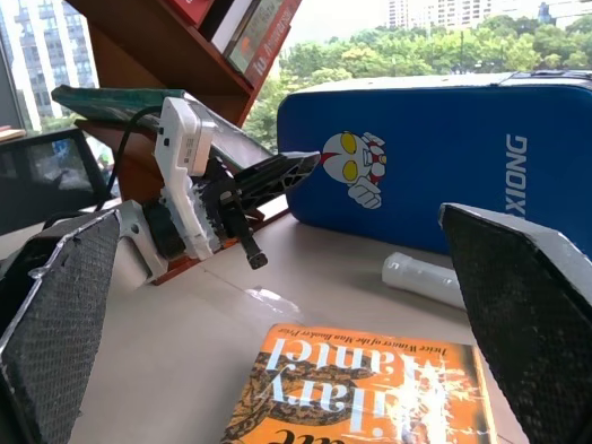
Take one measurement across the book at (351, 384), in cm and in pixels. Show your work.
True span ≈ 13.4 cm
Edge pixels: (246, 384), (484, 384)
Apparent span = 484 - 246 = 238 px
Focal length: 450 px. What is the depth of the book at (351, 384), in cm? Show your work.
Depth = focal length × true span / apparent span = 450 × 13.4 / 238 = 25.3 cm
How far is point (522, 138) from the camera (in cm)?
34.1
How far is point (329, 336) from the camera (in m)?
0.30
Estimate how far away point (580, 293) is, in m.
0.06
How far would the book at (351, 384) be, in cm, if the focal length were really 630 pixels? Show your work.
Depth = focal length × true span / apparent span = 630 × 13.4 / 238 = 35.5 cm
